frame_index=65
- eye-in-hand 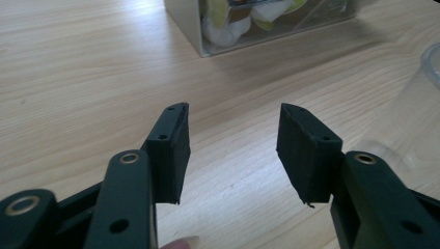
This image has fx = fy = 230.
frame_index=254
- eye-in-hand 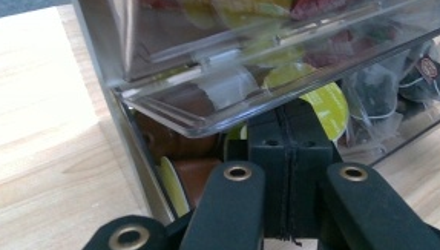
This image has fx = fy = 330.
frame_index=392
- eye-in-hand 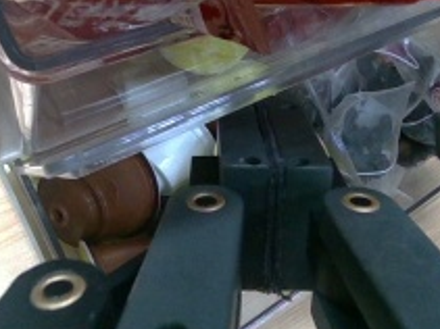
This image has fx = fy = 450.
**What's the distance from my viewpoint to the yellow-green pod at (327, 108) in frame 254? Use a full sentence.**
The yellow-green pod at (327, 108) in frame 254 is at a depth of 7.5 inches.

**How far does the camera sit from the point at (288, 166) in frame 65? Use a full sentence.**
Relative to the camera, the point at (288, 166) in frame 65 sits at a depth of 3.8 inches.

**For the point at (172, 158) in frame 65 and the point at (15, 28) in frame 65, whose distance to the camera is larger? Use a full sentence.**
Of the pair the point at (172, 158) in frame 65 and the point at (15, 28) in frame 65, the one farther out is the point at (15, 28) in frame 65.

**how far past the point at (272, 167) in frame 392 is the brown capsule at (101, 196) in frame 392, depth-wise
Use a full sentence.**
The range offset of the brown capsule at (101, 196) in frame 392 beyond the point at (272, 167) in frame 392 is 3.8 inches.

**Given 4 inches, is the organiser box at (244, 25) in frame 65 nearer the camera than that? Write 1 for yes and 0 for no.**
0

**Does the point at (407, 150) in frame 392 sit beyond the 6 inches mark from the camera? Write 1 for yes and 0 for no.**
1

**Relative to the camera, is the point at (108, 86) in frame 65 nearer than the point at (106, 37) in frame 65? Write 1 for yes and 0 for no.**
1

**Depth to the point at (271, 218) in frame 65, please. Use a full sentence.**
The distance between the lens and the point at (271, 218) in frame 65 is 6.2 inches.

